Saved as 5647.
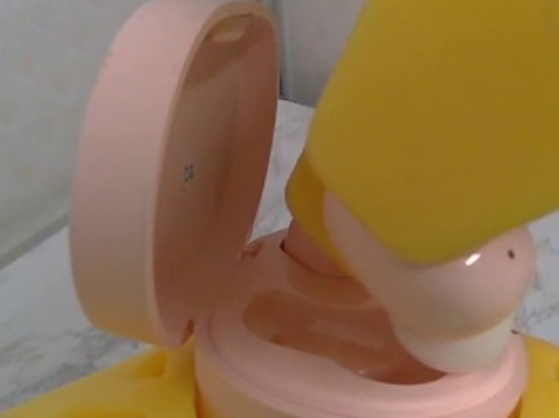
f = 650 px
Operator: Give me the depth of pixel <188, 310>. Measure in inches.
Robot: 3 inches
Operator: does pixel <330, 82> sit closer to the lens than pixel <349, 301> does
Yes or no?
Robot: Yes
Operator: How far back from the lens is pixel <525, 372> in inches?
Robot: 3 inches
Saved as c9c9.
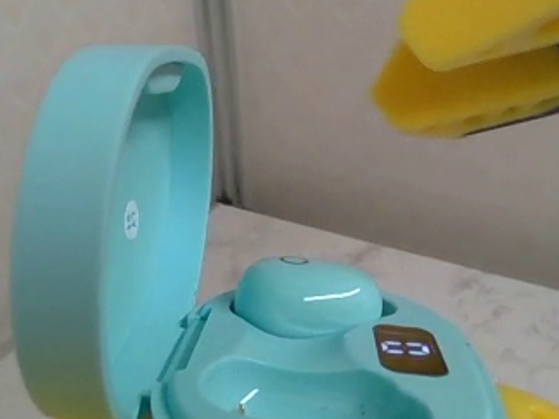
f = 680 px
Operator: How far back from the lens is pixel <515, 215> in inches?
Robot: 30 inches
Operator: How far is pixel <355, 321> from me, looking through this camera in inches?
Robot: 4 inches
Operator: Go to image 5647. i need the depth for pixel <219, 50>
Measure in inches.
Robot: 3 inches
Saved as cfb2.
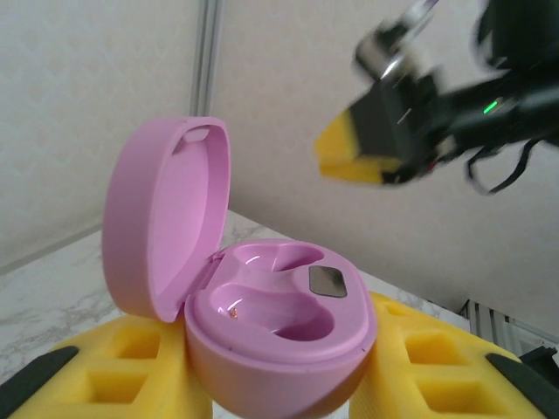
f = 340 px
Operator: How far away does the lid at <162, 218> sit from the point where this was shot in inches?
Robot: 3 inches
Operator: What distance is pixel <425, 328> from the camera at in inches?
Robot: 3 inches
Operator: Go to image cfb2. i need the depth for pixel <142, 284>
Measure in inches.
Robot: 2 inches
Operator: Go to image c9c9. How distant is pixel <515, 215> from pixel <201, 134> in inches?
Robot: 29 inches
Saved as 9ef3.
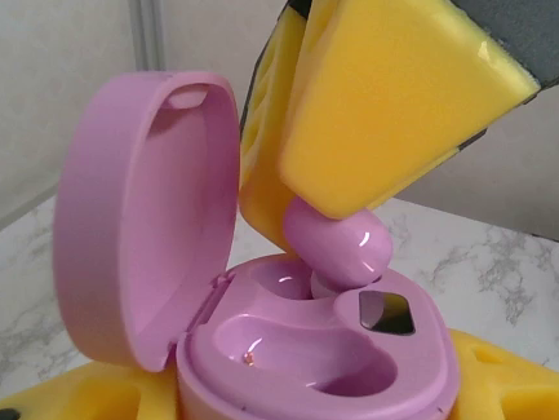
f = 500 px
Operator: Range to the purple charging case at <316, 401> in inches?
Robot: 2 inches
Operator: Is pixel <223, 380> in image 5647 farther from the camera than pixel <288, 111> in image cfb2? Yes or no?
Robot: No
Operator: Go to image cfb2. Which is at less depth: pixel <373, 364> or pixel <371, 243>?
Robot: Pixel <373, 364>
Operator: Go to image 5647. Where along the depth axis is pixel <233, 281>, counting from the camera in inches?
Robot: 3 inches
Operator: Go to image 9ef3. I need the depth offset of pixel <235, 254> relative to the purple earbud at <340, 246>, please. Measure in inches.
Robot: 21 inches
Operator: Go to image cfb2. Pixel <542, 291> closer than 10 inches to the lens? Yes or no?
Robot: No
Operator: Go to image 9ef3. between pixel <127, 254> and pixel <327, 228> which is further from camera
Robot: Pixel <327, 228>
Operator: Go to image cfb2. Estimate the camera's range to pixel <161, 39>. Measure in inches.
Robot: 26 inches
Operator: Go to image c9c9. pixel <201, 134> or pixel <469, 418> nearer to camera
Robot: Pixel <469, 418>
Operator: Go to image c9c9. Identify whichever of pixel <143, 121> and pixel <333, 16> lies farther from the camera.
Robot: Pixel <333, 16>
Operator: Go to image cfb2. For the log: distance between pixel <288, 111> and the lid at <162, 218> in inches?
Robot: 28 inches
